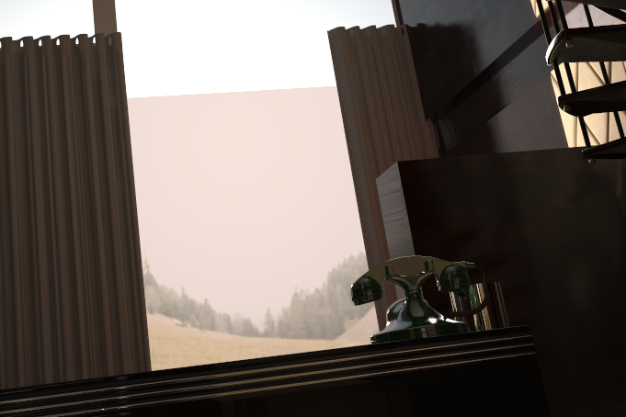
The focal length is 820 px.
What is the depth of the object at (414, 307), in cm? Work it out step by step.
Edge pixels: (352, 301), (472, 288)
Actual span ≈ 18.8 cm
Apparent span = sqrt((472 - 352)^2 + (301 - 288)^2) = 121 px
Distance from the camera = focal length * actual span / apparent span = 820 * 18.8 / 121 = 127.4 cm
